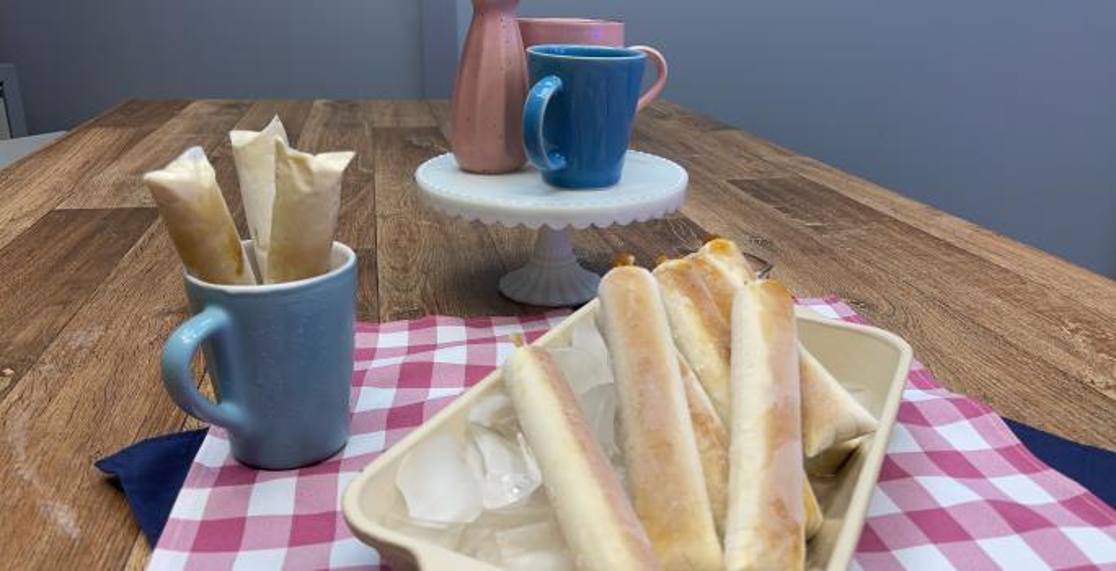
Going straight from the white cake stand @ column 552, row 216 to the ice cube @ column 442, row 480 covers 0.327 m.
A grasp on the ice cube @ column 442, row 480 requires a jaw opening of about 0.042 m.
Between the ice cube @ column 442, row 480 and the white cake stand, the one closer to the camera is the ice cube.
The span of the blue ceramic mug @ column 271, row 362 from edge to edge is 0.132 m.
